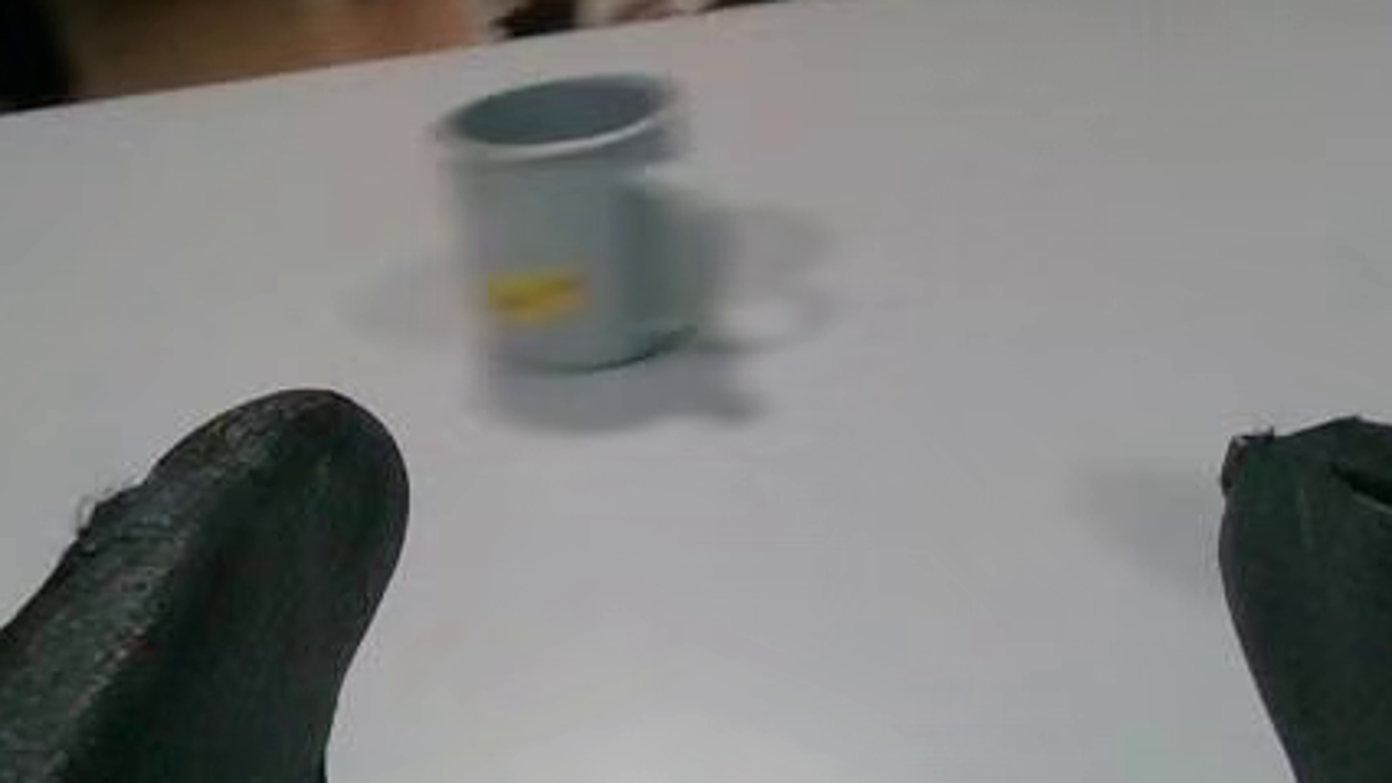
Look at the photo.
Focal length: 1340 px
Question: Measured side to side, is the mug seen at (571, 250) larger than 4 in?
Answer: Nope

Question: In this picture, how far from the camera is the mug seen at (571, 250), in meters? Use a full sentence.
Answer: The camera is separated from the mug seen at (571, 250) by 0.413 m.

